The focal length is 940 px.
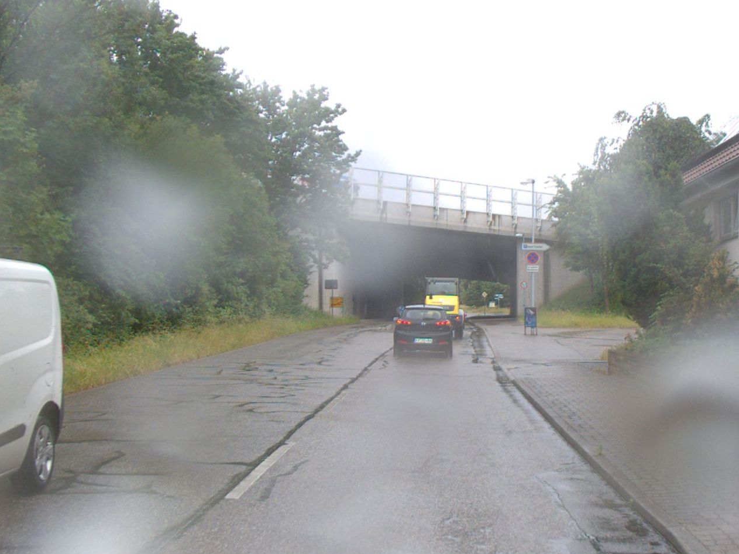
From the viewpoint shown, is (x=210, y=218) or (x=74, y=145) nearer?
(x=74, y=145)

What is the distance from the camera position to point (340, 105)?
205ft

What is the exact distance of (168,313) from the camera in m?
31.8

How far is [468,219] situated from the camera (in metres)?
76.6

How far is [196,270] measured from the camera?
105ft

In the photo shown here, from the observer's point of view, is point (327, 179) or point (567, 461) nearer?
point (567, 461)

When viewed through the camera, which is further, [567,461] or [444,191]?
[444,191]

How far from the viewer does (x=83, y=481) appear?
7.75m

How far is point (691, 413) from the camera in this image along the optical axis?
11612 mm

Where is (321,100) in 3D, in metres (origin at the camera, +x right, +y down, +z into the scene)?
(-3.04, -10.78, 61.42)

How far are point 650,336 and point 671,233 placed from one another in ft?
7.09

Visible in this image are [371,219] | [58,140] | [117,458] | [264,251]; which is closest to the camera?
[117,458]

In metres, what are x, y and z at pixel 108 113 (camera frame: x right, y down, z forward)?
(-6.46, -3.86, 24.09)

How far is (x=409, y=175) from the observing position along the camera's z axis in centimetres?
7446

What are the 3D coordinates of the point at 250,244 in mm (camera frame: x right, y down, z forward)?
(-5311, -1368, 42708)

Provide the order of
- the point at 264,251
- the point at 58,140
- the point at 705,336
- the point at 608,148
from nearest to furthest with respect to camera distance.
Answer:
the point at 705,336
the point at 58,140
the point at 608,148
the point at 264,251

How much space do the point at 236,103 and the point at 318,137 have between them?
20.0 feet

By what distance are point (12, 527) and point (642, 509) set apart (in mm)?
4591

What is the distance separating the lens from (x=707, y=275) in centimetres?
1580

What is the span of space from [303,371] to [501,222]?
5954cm

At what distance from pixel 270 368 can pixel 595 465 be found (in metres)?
12.6

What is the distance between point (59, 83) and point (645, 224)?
54.2 feet

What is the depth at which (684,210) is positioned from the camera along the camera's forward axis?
753 inches
